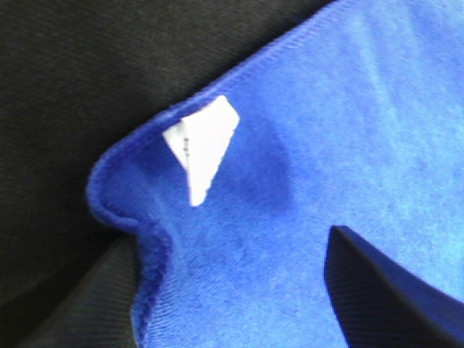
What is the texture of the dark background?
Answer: It has a fine, grainy texture, like woven cloth.
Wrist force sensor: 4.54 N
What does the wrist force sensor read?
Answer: 4.54 N
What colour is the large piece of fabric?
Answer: The fabric is blue.
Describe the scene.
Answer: A piece of blue fabric with a hemmed edge lies against a dark, textured surface. A small white patch, like a tag, sits near its corner. Two blurry dark gripper fingers show at the bottom corners.
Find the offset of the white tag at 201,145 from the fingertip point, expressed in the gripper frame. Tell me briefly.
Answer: 1.0 centimetres to the left, 3.3 centimetres up and 1.5 centimetres forward, relative to the hand.
